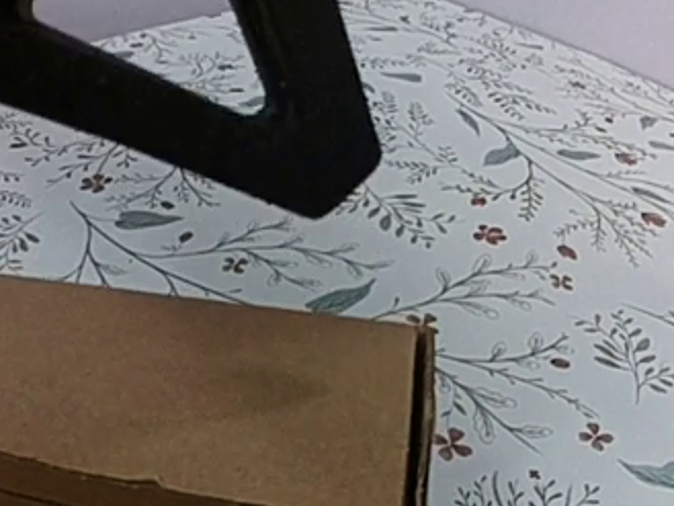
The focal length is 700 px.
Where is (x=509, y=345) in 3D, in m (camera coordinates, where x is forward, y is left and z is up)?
(0.274, -0.069, -0.037)

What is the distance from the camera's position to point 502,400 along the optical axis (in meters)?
0.249

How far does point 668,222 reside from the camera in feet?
1.192

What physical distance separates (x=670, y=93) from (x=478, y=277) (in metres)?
0.357

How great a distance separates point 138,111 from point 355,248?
0.233 m

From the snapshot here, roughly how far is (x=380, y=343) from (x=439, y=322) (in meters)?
0.150

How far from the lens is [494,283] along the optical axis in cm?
30.6

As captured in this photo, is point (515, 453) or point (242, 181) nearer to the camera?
point (242, 181)

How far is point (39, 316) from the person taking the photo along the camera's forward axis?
13.7cm

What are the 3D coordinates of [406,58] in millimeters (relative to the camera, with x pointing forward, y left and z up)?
(544, -54, 156)

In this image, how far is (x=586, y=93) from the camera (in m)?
0.515

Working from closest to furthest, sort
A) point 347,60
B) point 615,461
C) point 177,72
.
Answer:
point 347,60 < point 615,461 < point 177,72

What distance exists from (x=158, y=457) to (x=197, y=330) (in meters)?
0.031

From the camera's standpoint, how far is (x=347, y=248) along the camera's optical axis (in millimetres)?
322

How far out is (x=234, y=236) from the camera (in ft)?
1.072

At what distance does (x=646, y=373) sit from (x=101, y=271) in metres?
0.237

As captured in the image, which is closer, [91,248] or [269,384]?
[269,384]

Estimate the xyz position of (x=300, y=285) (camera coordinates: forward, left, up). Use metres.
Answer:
(0.299, 0.016, -0.014)

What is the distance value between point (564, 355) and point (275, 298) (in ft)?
0.397

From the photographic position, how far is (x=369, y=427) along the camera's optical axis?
11.9cm

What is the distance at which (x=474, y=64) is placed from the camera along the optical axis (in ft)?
1.783

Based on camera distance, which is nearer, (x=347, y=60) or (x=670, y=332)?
(x=347, y=60)

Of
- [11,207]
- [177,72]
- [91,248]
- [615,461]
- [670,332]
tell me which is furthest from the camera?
[177,72]
